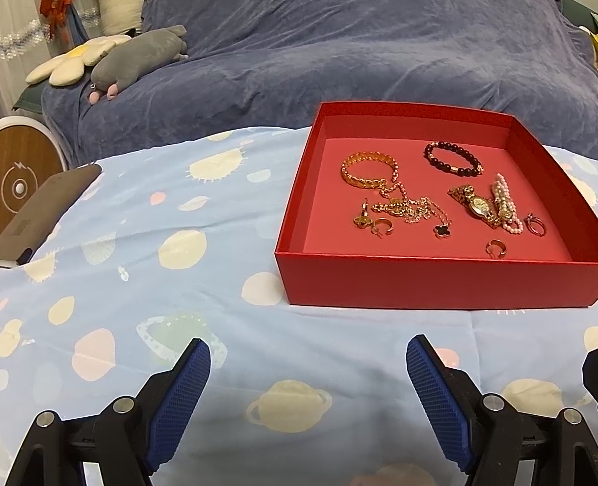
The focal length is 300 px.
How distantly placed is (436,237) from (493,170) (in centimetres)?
14.1

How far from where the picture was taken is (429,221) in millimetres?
235

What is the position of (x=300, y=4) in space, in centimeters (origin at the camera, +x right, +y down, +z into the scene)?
(-0.3, -90.0, 88.7)

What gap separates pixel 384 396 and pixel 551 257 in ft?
0.603

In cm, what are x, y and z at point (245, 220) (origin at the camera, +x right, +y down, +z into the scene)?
(-4.6, -2.0, 26.2)

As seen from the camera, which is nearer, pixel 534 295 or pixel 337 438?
pixel 337 438

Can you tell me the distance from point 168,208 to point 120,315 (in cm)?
12.6

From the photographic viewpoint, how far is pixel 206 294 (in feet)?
0.685

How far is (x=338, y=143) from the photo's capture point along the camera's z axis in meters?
0.341

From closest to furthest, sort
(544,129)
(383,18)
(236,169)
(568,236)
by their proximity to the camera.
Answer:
(568,236), (236,169), (544,129), (383,18)

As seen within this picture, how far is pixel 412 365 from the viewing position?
104 mm

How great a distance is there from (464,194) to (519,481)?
0.742 ft

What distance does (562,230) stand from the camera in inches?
7.69

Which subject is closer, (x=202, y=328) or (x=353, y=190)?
(x=202, y=328)

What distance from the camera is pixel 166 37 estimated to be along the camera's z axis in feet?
3.068

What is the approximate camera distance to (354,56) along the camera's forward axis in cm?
70.7

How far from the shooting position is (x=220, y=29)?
1037 millimetres

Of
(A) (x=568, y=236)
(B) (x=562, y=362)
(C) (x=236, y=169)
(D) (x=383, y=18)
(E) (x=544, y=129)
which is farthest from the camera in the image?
(D) (x=383, y=18)

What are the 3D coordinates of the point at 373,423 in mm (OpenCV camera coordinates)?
(38, 93, 134)

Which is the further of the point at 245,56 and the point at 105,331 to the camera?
the point at 245,56

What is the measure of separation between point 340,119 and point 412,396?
0.977 feet

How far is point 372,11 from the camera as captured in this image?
2.800ft

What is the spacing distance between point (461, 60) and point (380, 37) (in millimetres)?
310
